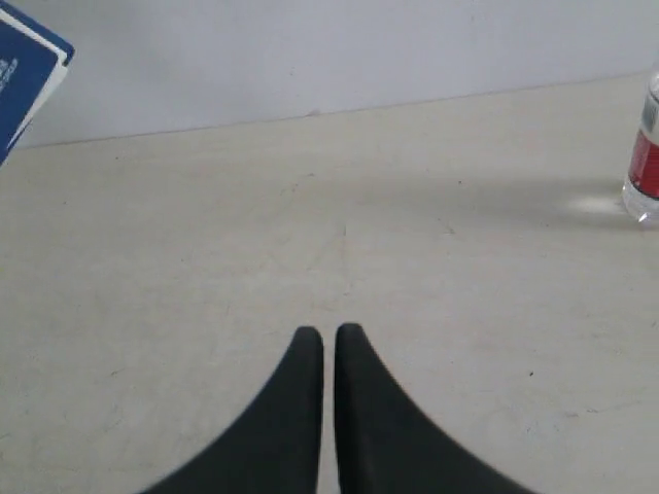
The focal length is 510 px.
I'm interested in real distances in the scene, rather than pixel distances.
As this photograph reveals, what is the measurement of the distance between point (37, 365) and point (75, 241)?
0.174 metres

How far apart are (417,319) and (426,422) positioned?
0.378 m

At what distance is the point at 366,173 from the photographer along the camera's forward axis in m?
0.588

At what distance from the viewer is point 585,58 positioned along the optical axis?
0.567m

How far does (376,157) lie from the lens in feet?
1.968

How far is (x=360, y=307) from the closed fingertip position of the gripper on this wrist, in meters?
0.353

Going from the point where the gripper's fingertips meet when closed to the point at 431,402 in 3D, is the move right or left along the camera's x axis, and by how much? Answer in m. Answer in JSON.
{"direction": "right", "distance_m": 0.079}

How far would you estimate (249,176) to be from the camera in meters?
0.641

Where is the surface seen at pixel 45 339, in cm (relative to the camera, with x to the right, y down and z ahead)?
(-30.2, 12.1, 54.9)

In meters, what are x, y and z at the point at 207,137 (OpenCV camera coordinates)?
(-0.171, -0.126, 0.723)

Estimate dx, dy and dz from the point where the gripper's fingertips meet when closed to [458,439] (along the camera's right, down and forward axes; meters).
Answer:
(0.094, 0.122, 0.253)

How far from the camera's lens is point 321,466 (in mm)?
387

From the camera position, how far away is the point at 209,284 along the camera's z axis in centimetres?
53.8

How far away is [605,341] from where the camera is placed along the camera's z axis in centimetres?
39.3

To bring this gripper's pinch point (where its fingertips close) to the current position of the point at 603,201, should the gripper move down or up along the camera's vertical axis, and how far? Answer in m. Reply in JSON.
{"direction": "up", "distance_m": 0.057}

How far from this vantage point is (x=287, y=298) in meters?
0.498

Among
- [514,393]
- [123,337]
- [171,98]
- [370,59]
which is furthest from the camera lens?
[171,98]

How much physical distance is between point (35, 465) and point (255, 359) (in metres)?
0.213

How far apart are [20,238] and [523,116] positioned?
0.654 m

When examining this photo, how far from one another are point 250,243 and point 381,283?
0.534 feet

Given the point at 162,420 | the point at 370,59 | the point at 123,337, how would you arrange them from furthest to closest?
the point at 370,59, the point at 123,337, the point at 162,420

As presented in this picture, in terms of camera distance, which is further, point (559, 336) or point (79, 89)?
point (79, 89)

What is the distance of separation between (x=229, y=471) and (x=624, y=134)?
56.8cm

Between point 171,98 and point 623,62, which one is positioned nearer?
point 623,62

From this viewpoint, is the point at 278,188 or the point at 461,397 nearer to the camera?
the point at 461,397

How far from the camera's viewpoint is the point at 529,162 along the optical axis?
53.1 cm

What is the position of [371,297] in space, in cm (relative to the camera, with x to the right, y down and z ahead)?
(4.0, 6.7, 47.4)
